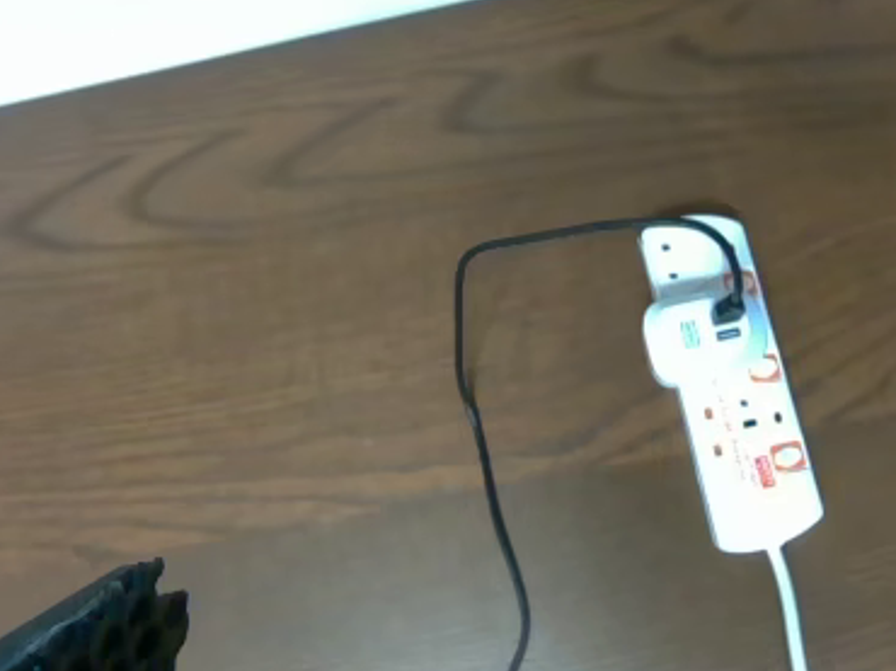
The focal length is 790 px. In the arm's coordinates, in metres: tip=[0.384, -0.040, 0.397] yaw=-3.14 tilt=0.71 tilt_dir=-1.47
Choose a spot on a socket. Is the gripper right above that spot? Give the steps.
Socket: pixel (737, 396)
Going straight down, the gripper lands at: (586, 555)
Error right in the image ≈ 0.091 m
Error up in the image ≈ 0.093 m
Image right, in the arm's axes = (cos(yaw), sin(yaw)) = (cos(-3.14), sin(-3.14)) = (-1.000, -0.002)
Image up, in the arm's axes = (-sin(yaw), cos(yaw)) = (0.002, -1.000)
Move = error right × image right + error up × image up = 0.091 × (-1.000, -0.002) + 0.093 × (0.002, -1.000) = (-0.091, -0.093) m
Target = tip + move = (0.384, -0.040) + (-0.091, -0.093) = (0.293, -0.133) m
Length of the move = √((-0.091)² + (-0.093)²) = 0.130 m
Lined up (within 0.02 m)? 0.130 ≥ 0.02, so no
